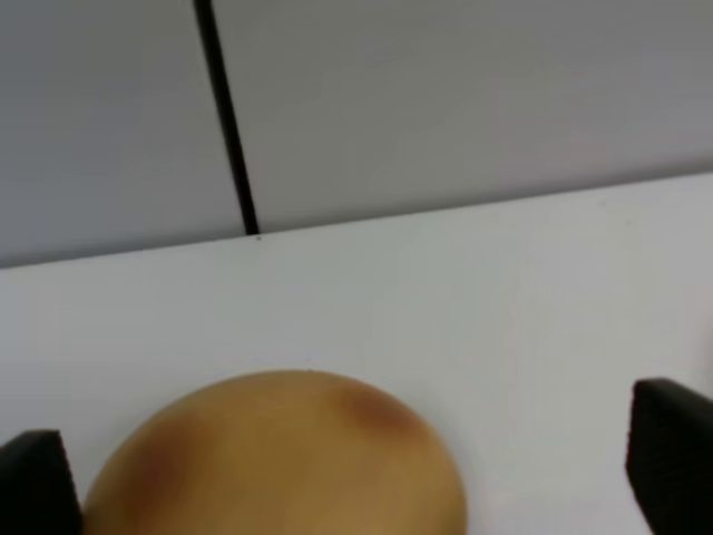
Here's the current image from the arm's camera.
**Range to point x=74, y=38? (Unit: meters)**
0.300m

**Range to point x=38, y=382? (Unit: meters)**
0.309m

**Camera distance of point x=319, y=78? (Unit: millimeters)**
335mm

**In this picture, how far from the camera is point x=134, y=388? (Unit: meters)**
0.307m

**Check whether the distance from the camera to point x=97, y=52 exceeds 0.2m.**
yes

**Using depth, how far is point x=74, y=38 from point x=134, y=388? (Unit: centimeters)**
15.7cm

